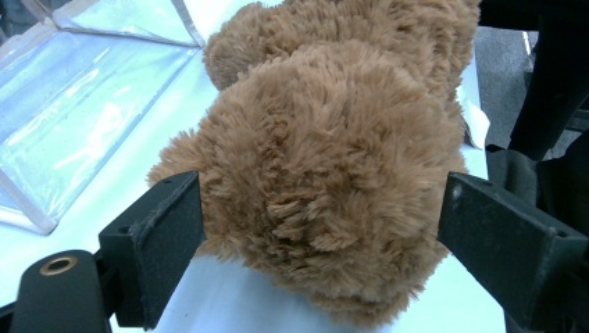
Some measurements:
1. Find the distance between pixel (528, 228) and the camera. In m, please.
0.065 m
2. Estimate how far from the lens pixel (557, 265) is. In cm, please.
6.1 cm
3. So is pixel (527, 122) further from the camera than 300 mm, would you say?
yes
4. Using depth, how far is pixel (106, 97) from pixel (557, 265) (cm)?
35.6 cm
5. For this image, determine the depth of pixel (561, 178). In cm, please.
31.7 cm
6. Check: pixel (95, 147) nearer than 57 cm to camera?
yes
